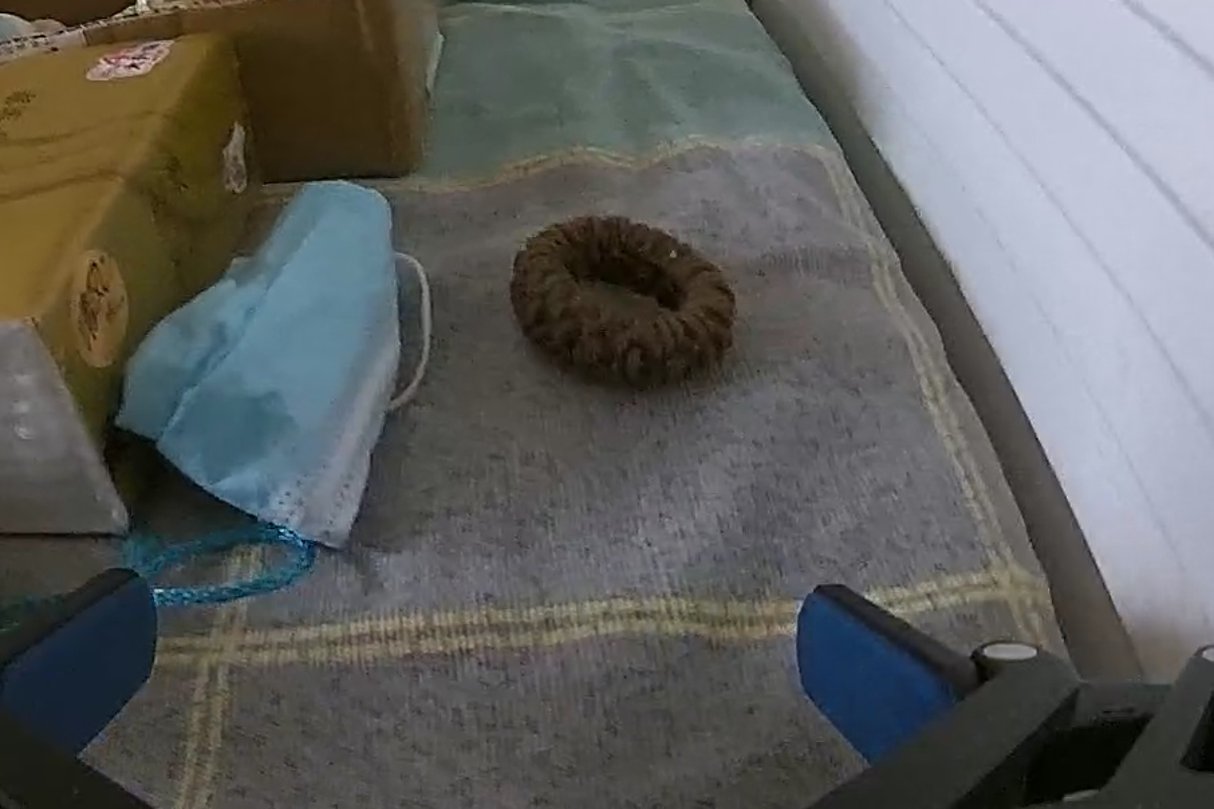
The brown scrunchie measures 5 centimeters across.
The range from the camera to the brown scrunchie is 22 centimeters.
